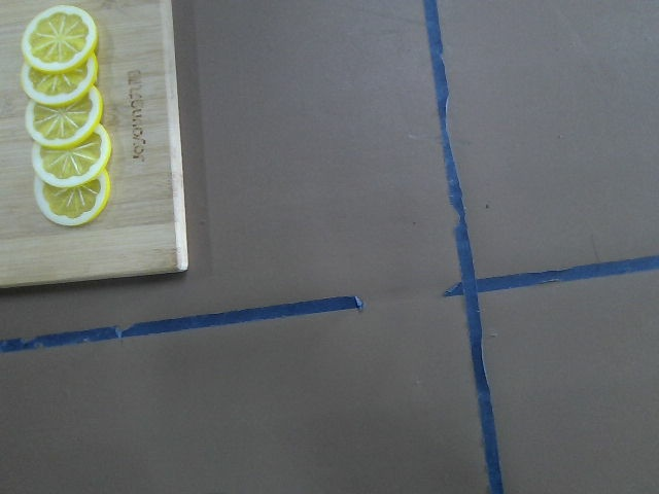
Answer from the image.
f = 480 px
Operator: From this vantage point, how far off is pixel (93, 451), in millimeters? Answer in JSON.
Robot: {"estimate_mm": 366}
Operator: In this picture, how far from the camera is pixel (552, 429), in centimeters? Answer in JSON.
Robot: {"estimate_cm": 34.4}
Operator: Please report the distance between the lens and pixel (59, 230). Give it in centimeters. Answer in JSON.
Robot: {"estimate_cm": 36.1}
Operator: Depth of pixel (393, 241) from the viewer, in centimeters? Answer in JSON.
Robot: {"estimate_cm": 36.0}
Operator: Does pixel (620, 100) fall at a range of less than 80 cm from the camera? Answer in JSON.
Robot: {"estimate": true}
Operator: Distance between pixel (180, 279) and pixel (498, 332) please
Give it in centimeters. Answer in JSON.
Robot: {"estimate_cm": 24.4}
